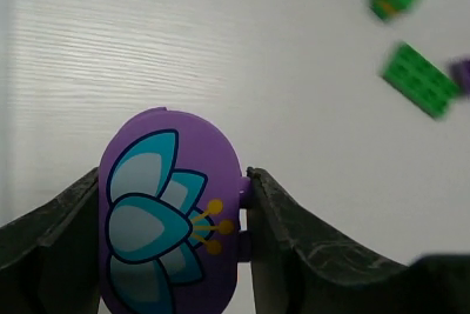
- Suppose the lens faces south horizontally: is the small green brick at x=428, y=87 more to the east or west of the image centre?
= west
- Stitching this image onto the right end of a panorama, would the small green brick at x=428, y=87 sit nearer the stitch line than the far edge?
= no
